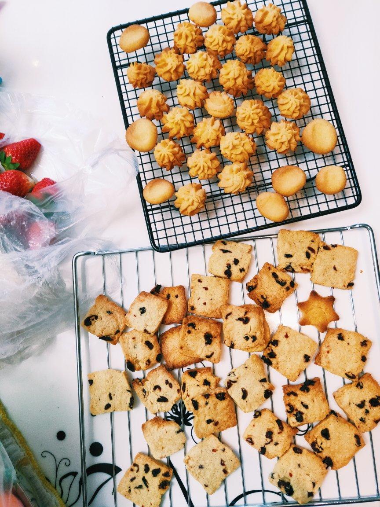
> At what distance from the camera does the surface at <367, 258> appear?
Approximately 0.736m.
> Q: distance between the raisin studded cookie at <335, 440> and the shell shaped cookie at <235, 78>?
Approximately 0.412m.
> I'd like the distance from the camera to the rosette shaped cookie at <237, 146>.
Approximately 0.696m.
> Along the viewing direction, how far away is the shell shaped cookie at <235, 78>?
Approximately 0.700m.
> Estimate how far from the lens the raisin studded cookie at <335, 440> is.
Approximately 0.708m.
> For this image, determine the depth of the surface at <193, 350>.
Approximately 0.712m.
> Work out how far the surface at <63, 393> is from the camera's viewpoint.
Approximately 0.742m.
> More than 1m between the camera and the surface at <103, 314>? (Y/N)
N.
